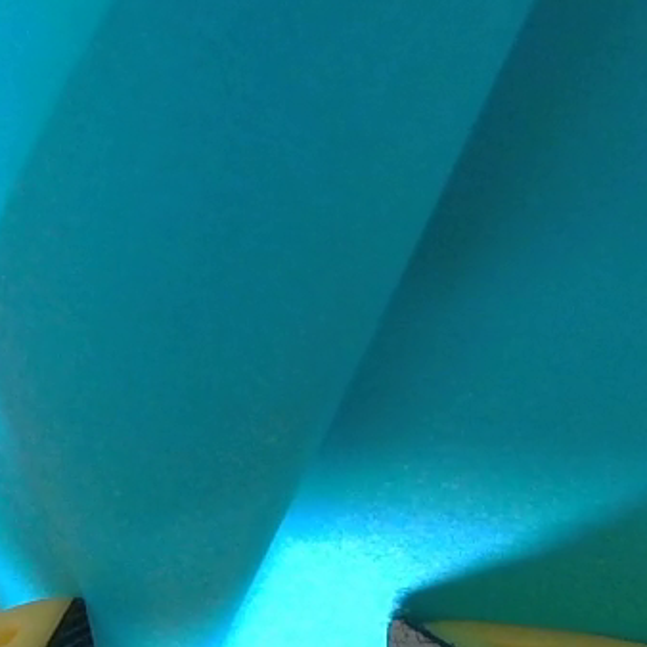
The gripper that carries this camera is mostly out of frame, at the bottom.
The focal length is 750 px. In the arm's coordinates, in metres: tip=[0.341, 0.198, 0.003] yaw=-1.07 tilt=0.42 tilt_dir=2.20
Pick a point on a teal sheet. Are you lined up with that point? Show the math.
Teal sheet: at (418, 219)
Spot straight below the gripper: (275, 618)
Gap right in the picture ≈ 0.014 m
Gap up in the picture ≈ 0.054 m
Picture right, in the arm's axes = (cos(yaw), sin(yaw)) = (cos(-1.07), sin(-1.07)) = (0.480, -0.877)
Picture up, in the arm's axes = (-sin(yaw), cos(yaw)) = (0.877, 0.480)
Move = gap right × picture right + gap up × picture up = 0.014 × (0.480, -0.877) + 0.054 × (0.877, 0.480) = (0.054, 0.014) m
Goal = tip + move = (0.341, 0.198) + (0.054, 0.014) = (0.395, 0.212) m
Length of the move = √(0.054² + 0.014²) = 0.056 m
Lined up (within 0.02 m)? 0.056 ≥ 0.02, so no
